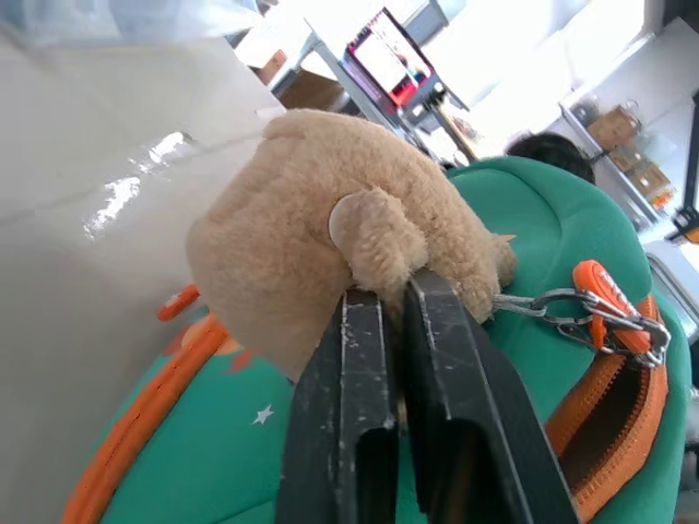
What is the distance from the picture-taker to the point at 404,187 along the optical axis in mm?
103

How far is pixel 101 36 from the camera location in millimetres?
382

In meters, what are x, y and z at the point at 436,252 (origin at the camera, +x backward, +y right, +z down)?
(-0.098, 0.020, -0.002)

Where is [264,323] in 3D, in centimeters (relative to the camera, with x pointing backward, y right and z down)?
(-10.5, -2.0, 1.5)

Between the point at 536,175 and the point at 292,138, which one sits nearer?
the point at 292,138

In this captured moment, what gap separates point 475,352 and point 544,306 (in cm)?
4.2

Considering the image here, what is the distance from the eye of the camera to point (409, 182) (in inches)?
4.06

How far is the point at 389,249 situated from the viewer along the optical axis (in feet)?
0.291

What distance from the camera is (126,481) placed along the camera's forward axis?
164 mm

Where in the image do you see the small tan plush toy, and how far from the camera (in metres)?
(327, 234), 0.101 metres

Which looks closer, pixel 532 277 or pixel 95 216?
pixel 532 277

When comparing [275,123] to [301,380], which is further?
[275,123]

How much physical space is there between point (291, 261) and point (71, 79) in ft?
1.229

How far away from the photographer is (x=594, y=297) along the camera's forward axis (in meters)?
0.098

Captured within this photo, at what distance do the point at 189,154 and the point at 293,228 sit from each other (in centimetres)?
36.5

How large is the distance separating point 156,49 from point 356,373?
55.3 cm

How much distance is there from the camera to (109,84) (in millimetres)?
394

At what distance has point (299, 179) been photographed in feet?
0.347
